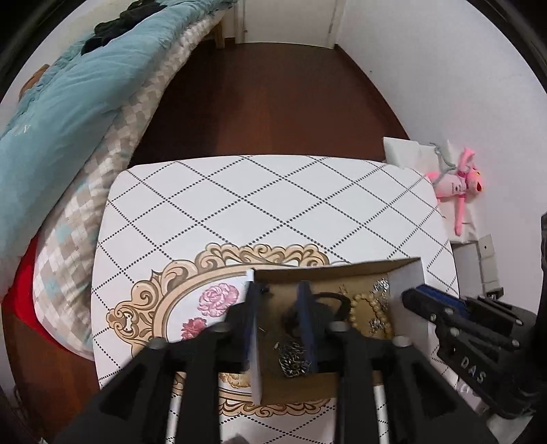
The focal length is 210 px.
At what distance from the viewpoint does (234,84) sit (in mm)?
1021

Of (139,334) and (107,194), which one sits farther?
(107,194)

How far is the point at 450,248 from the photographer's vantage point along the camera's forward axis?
0.260 m

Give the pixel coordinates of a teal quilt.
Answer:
(68, 112)

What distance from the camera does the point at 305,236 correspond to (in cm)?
25.0

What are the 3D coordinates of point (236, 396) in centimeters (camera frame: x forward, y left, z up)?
(17.9, 4.3, -18.4)

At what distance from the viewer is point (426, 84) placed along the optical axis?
0.602m

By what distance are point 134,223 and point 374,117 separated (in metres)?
1.295

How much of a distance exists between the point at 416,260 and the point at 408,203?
139mm

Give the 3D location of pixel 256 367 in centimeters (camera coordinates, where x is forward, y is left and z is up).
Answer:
(13.7, 1.4, -10.4)

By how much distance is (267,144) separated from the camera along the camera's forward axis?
856 mm

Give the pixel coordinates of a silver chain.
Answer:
(292, 355)

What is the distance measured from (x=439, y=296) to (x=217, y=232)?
0.240m

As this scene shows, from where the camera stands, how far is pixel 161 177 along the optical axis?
0.868 feet

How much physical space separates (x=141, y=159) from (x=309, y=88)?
3.364 feet

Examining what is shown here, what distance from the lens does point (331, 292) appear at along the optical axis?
0.743 ft

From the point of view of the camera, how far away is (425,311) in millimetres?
120

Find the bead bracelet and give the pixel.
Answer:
[371,314]

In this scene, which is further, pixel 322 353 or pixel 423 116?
pixel 423 116

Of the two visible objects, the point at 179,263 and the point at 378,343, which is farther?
the point at 179,263
